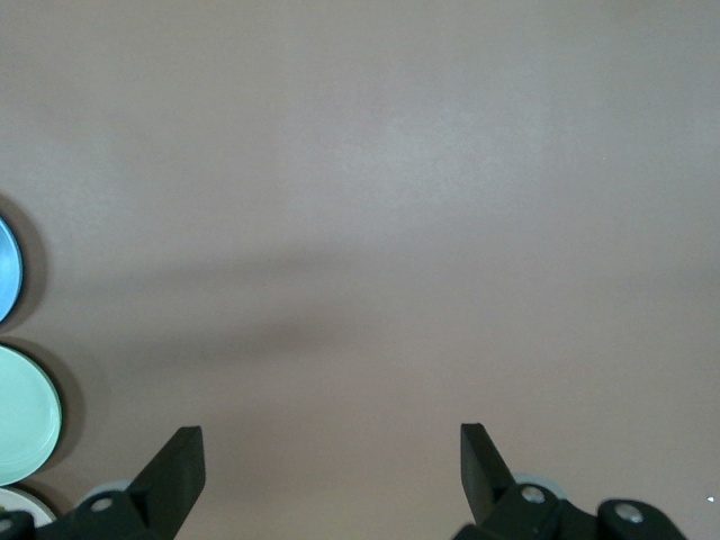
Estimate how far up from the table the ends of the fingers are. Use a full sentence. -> To bring its tips level with the table, the hand must descend 40.9 centimeters.
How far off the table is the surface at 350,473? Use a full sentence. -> Measured up from the table, the surface at 350,473 is at 0.0 centimeters.
